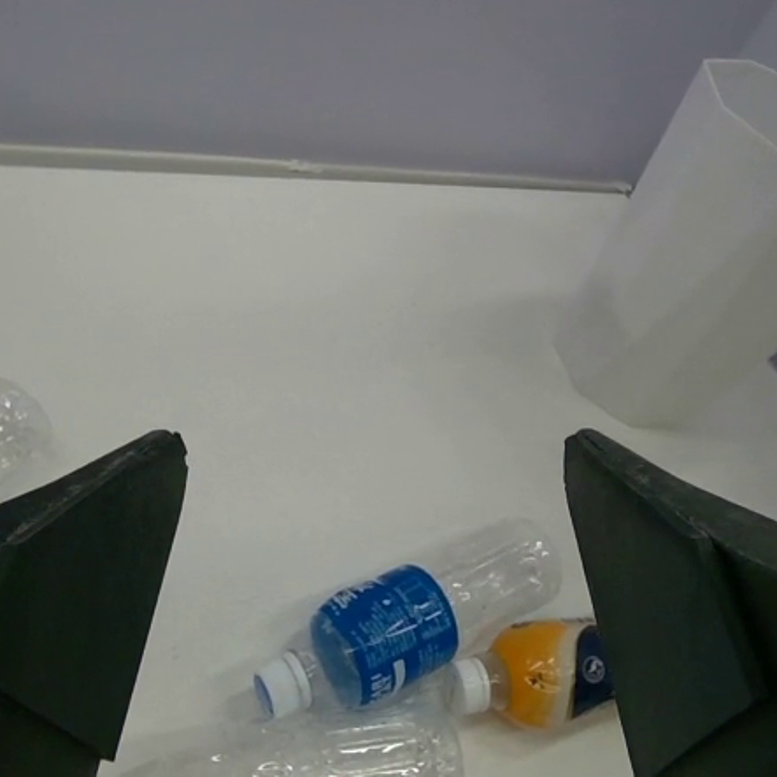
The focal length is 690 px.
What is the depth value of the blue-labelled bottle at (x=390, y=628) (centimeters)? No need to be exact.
Approx. 39 cm.

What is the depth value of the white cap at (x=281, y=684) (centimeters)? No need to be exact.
Approx. 37 cm.

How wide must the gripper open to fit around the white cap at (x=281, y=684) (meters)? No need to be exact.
Approx. 0.03 m.

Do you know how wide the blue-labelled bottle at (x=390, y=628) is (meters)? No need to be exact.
Approx. 0.06 m.

